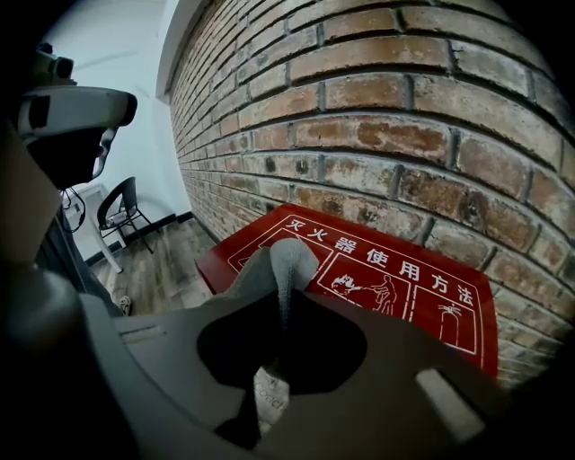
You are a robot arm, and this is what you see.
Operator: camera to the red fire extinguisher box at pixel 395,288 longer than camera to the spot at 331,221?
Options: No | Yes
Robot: No
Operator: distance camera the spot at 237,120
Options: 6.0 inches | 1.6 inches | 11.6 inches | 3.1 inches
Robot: 11.6 inches
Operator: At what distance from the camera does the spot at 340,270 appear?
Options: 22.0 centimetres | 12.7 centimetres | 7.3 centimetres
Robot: 12.7 centimetres
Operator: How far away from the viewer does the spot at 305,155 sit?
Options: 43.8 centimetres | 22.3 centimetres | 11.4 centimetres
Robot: 22.3 centimetres
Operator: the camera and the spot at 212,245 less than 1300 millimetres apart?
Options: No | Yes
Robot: Yes
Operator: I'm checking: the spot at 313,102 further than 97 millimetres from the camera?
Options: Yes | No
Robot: Yes
